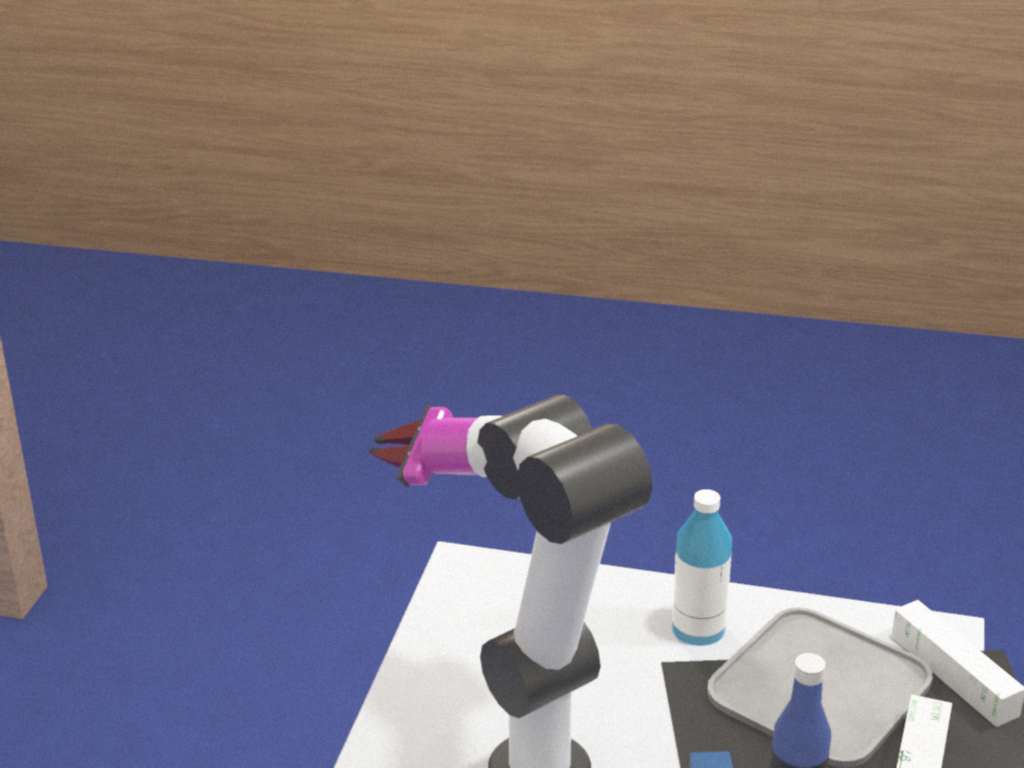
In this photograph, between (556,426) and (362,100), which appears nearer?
(556,426)

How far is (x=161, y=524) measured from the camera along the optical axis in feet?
11.914

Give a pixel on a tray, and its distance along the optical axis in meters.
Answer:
[851, 682], 2.039 meters

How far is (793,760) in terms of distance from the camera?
176.0 cm

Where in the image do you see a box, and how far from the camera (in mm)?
[958,663], 2007 mm

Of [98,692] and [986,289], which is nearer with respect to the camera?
[98,692]

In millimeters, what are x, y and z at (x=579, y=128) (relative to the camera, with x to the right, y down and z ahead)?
(170, -643, 4251)

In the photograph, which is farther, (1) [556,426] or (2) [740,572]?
(2) [740,572]

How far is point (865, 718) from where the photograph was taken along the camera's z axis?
198.5cm

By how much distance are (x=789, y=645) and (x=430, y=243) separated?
257.7cm

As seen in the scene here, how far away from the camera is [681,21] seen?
159.57 inches

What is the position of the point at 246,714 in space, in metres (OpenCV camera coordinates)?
(-0.491, 0.611, 3.123)

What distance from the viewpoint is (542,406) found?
182.6 cm

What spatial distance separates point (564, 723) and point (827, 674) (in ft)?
1.309

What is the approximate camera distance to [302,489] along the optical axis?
12.271ft

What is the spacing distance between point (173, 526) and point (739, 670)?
186.1cm

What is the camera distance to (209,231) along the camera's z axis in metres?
4.639

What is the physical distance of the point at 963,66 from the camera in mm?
3966

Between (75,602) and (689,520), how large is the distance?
1.769 metres
